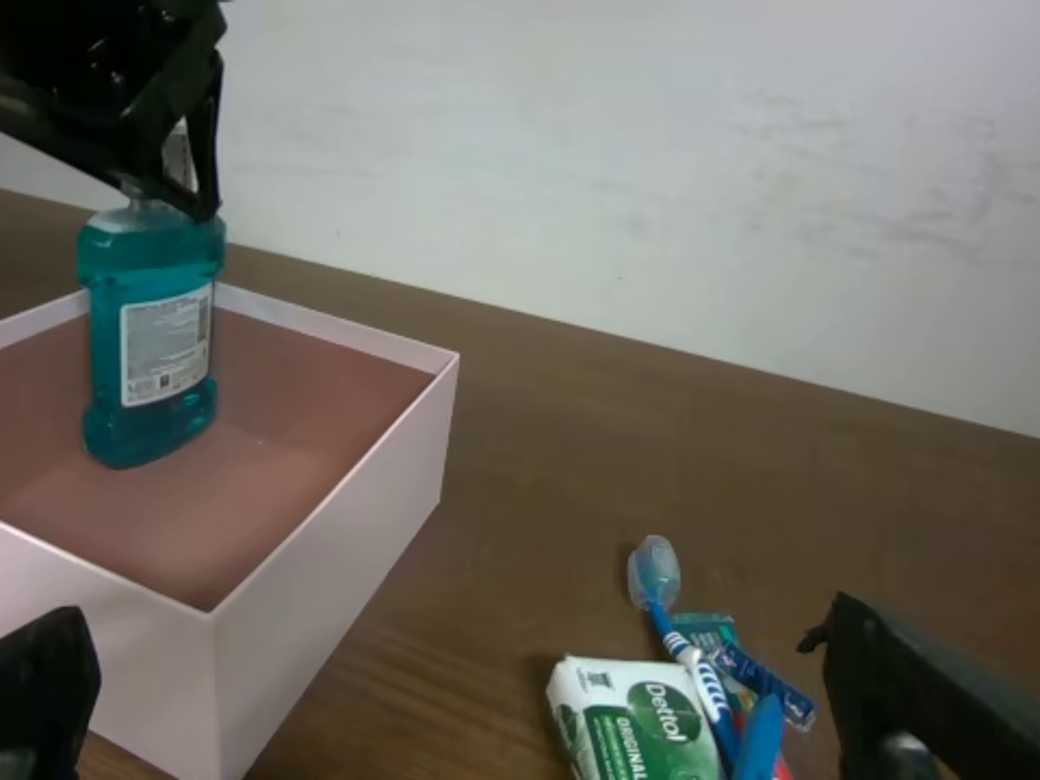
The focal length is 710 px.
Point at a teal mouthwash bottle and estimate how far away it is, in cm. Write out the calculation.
Position in the image: (148, 252)
Opposite edges: (92, 332), (209, 332)
Span in pixels = 209 - 92 = 117 px
Physical span ≈ 5.9 cm
Distance = focal length · physical span / span in pixels = 710 · 5.9 / 117 = 35.8 cm
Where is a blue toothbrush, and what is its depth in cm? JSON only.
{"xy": [653, 566], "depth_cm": 33.2}
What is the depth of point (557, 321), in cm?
63.0
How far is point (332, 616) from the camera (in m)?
0.277
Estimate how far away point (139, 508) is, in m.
0.356
